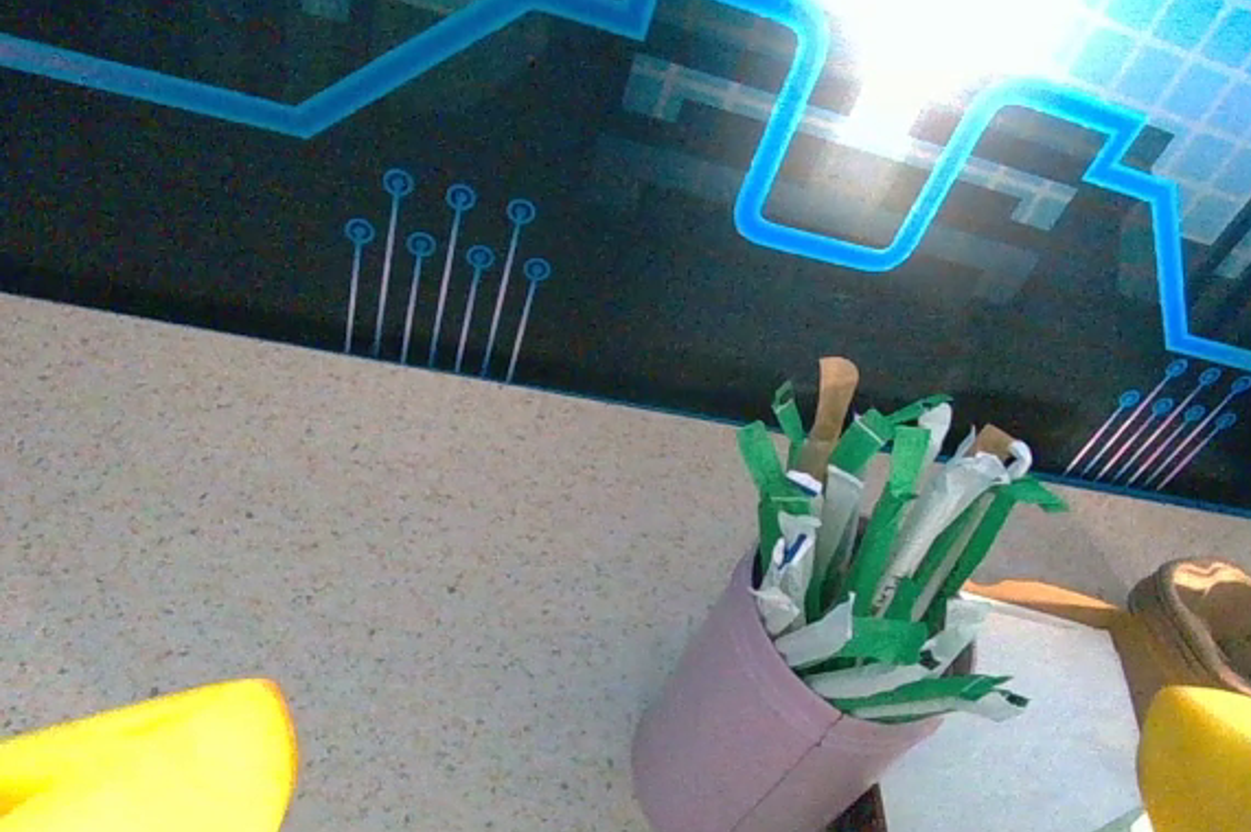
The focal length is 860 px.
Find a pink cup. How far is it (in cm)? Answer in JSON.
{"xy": [748, 760], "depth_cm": 34.4}
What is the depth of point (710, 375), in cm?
64.0
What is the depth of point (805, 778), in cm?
33.7
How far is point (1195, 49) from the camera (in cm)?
50.9
